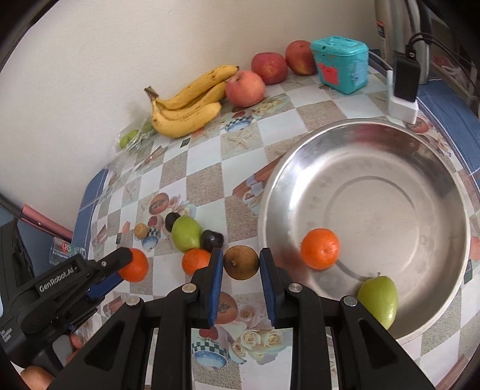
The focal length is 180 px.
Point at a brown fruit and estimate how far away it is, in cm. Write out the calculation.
Pixel: (240, 259)
Edges: (241, 245), (241, 280)
Size in the image = 280 − 245 = 35 px
True size ≈ 2.4 cm
Distance from the camera = focal length × true size ÷ size in the image = 180 × 2.4 ÷ 35 = 12.3 cm
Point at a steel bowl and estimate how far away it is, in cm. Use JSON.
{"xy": [367, 180], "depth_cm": 17.0}
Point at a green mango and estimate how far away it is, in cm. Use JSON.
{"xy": [377, 294], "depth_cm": 10.0}
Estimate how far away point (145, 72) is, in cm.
32.6
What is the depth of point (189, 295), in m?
0.073
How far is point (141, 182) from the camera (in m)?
0.358
